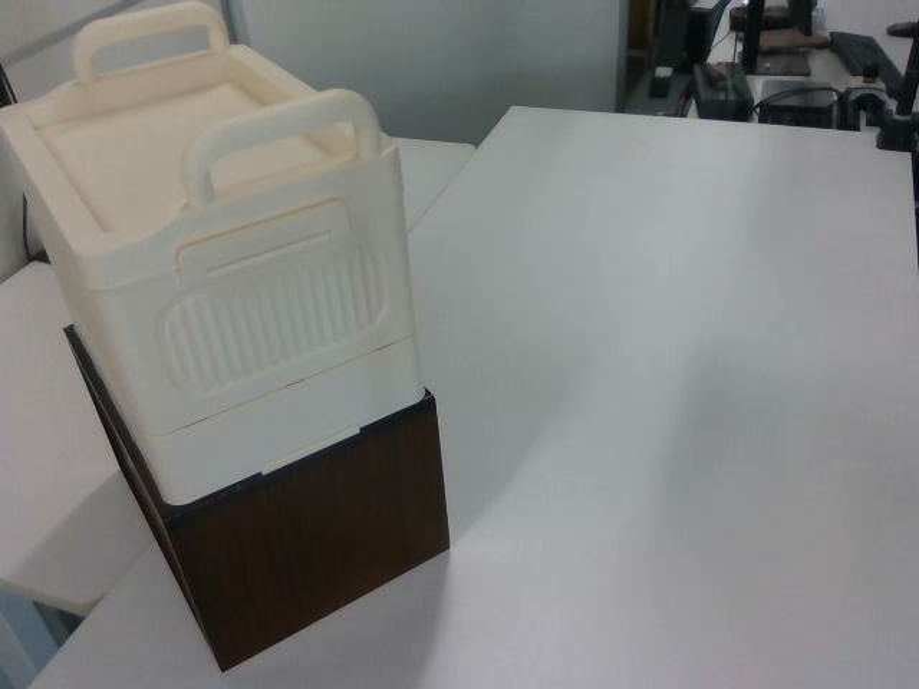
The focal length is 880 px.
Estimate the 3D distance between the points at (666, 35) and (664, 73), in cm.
5.1
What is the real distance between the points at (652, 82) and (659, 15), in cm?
6.9
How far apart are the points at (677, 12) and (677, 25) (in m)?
0.013
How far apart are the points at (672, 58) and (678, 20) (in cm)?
3.8
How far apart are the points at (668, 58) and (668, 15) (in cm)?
4.3
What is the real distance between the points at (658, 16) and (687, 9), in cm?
4.9
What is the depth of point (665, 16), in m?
0.891
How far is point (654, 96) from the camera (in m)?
0.963
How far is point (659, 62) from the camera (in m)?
0.915
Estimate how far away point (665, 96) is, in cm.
96.1
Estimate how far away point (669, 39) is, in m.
0.902
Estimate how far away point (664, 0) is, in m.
0.913
